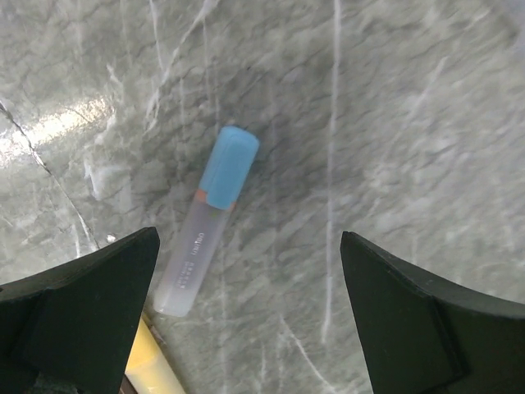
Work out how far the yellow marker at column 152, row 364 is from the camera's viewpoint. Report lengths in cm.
19.5 centimetres
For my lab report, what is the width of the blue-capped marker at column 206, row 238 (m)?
0.022 metres
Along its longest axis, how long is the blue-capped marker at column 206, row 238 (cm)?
11.8 centimetres
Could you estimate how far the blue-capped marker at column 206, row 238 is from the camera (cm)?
18.6 centimetres
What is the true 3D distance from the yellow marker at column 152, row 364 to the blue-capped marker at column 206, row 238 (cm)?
8.7 centimetres
